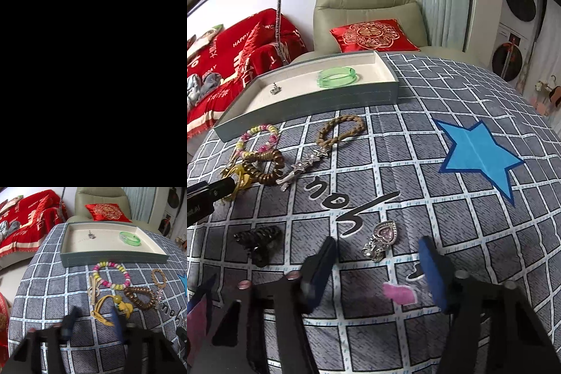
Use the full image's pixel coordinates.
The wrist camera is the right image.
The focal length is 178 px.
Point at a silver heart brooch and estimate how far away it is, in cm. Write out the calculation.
Pixel: (383, 239)
Endpoints: (370, 259), (392, 220)
Apparent size = √((392 - 370)² + (259 - 220)²) = 45 px
Real size ≈ 3.4 cm
Distance from the camera = focal length · real size / apparent size = 178 · 3.4 / 45 = 13.4 cm
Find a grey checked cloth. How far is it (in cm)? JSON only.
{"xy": [453, 201], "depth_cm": 14.3}
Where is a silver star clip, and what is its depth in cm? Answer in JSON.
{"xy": [308, 163], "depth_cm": 15.9}
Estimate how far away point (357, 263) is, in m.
0.12
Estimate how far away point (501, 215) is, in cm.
13.5
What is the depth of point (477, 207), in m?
0.14
